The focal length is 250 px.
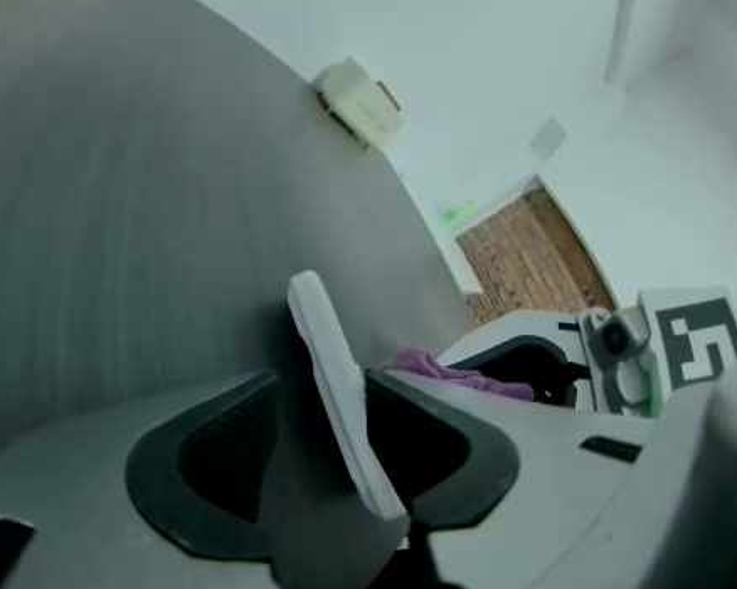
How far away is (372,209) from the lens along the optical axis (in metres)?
0.395

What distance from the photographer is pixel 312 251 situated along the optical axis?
0.197m

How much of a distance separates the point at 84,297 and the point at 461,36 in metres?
0.977

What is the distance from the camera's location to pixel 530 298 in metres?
1.511

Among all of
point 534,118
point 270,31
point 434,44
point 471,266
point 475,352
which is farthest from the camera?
point 471,266

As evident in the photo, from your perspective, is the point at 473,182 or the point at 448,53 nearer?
the point at 448,53

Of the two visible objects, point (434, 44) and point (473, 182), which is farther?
point (473, 182)

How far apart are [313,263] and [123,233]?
133mm

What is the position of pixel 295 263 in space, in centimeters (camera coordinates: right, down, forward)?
(-5.2, -2.1, 17.3)

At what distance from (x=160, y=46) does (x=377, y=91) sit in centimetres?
47.9

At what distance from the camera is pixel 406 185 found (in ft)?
3.031

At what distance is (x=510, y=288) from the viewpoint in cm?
155.9

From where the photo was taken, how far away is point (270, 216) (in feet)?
0.556

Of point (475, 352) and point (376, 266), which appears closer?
point (475, 352)

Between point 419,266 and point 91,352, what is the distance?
46.9 centimetres

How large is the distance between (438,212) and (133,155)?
1.545 metres

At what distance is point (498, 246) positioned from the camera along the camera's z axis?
62.60 inches

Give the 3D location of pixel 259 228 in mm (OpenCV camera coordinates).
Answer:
(-72, -44, 155)

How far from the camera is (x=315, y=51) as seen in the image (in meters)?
0.439

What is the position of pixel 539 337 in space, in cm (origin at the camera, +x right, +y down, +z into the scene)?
(11.1, 3.0, 15.6)

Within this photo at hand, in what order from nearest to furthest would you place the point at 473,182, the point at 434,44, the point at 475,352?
1. the point at 475,352
2. the point at 434,44
3. the point at 473,182

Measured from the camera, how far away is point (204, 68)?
166mm

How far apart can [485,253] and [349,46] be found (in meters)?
1.460
